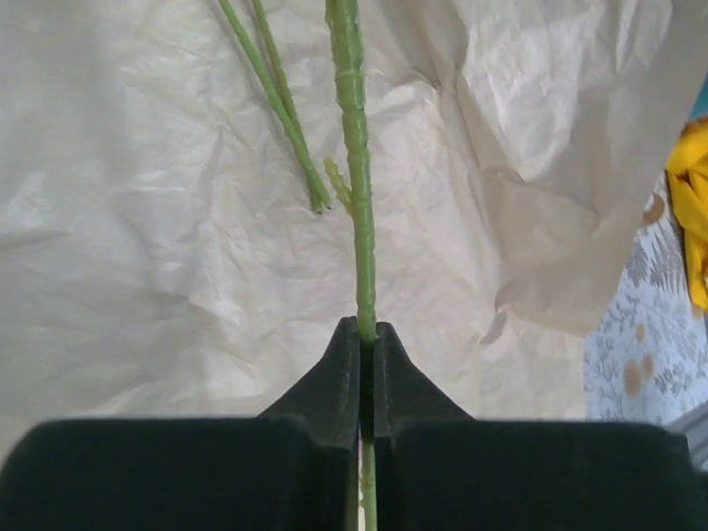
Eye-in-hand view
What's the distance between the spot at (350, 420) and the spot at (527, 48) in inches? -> 10.6
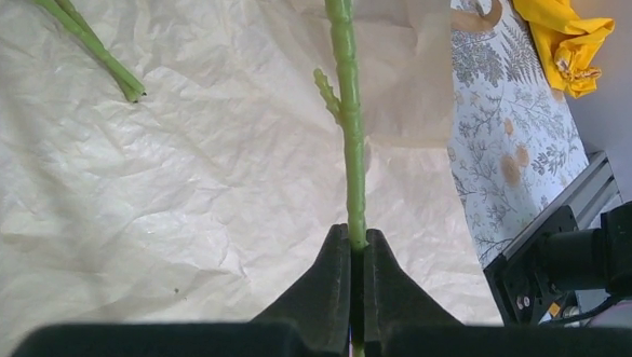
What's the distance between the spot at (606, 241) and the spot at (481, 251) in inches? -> 4.8
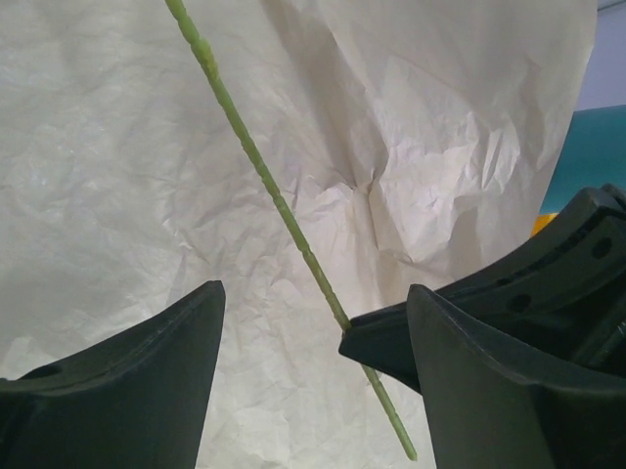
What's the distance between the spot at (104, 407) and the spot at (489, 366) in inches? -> 2.7
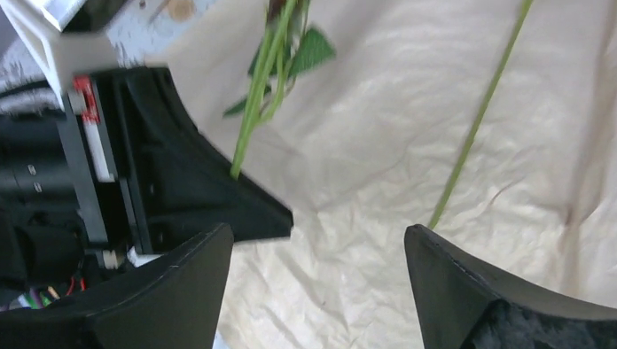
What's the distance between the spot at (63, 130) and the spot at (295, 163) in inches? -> 8.3
